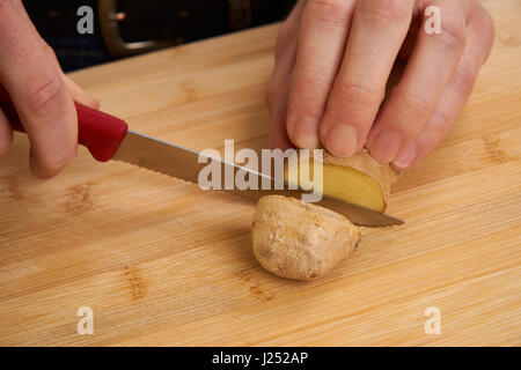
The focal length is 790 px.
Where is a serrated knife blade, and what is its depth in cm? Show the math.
Position in the image: (192, 167)
Edges: (120, 146), (401, 222)
Span in the image = √((401 − 120)² + (222 − 146)²) = 291 px
Actual span ≈ 10.3 cm
Depth = focal length × actual span / span in the image = 790 × 10.3 / 291 = 28.0 cm
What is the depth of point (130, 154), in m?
0.278
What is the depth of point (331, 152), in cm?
26.6
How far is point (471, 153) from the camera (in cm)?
29.5
